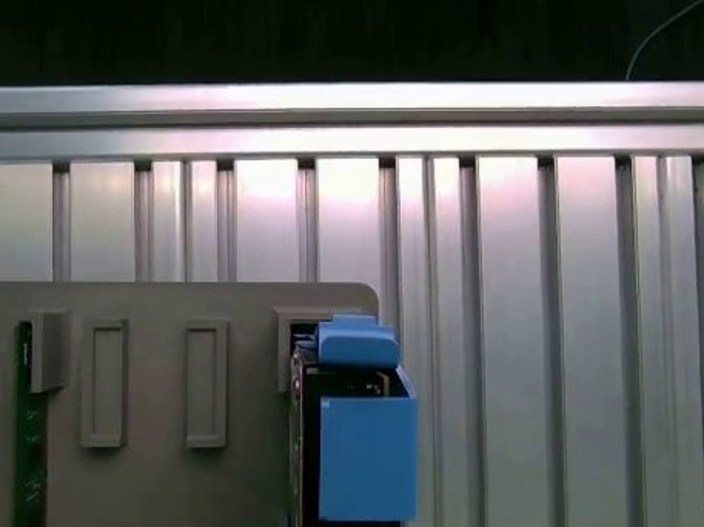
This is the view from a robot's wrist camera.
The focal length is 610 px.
[INFO] front-most of the green circuit strip at (30, 464), the surface at (333, 171): the green circuit strip at (30, 464)
[INFO] depth of the surface at (461, 137): 311mm
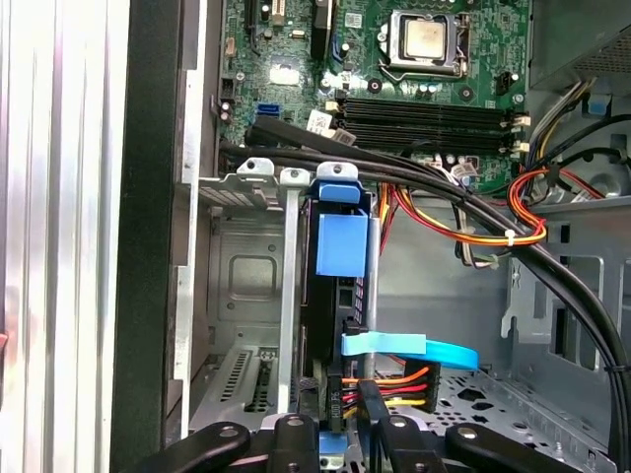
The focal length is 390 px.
[INFO] front-most of the surface at (373, 240), the motherboard at (394, 79): the surface at (373, 240)
[INFO] depth of the disk at (338, 300): 169mm
